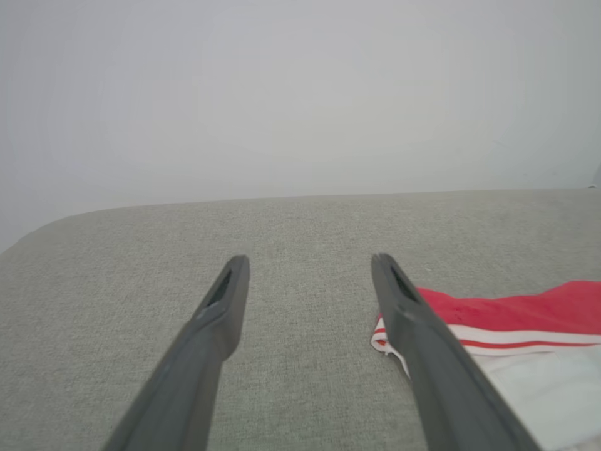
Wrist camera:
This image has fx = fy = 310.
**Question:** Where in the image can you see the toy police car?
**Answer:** This image doesn't seem to have a toy police car in it.

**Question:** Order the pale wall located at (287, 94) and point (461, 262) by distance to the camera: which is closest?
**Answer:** Pretty sure it's point (461, 262).

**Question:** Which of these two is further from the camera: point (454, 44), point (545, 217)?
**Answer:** Point (454, 44) is farther.

